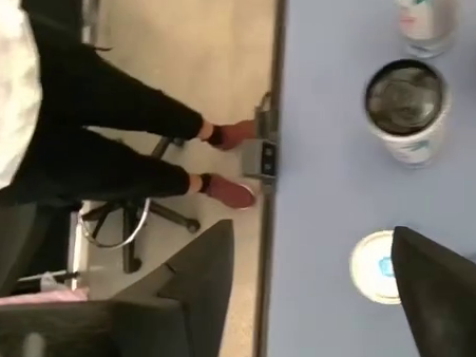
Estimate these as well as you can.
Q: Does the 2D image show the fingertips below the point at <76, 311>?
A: no
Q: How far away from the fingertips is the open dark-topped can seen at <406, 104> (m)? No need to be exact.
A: 0.16
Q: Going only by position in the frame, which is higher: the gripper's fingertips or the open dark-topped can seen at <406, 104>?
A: the open dark-topped can seen at <406, 104>
